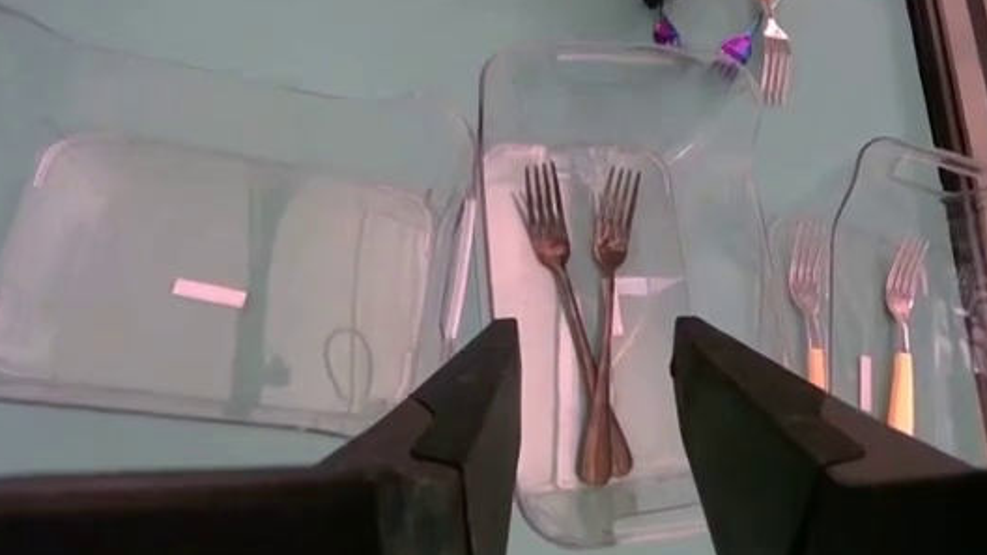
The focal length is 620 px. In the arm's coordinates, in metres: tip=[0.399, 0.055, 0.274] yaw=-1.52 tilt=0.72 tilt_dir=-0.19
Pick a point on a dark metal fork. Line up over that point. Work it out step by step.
Dark metal fork: pixel (544, 217)
Spot straight below the gripper: (464, 434)
Gap right in the image ≈ 0.047 m
Gap up in the image ≈ 0.138 m
Image right, in the arm's axes = (cos(yaw), sin(yaw)) = (cos(-1.52), sin(-1.52)) = (0.051, -0.999)
Image up, in the arm's axes = (-sin(yaw), cos(yaw)) = (0.999, 0.051)
Move = gap right × image right + gap up × image up = 0.047 × (0.051, -0.999) + 0.138 × (0.999, 0.051) = (0.140, -0.040) m
Goal = tip + move = (0.399, 0.055) + (0.140, -0.040) = (0.539, 0.015) m
Distance to move = √(0.140² + (-0.040)²) = 0.146 m
Lined up to begin with (within 0.02 m)? 0.146 ≥ 0.02, so no
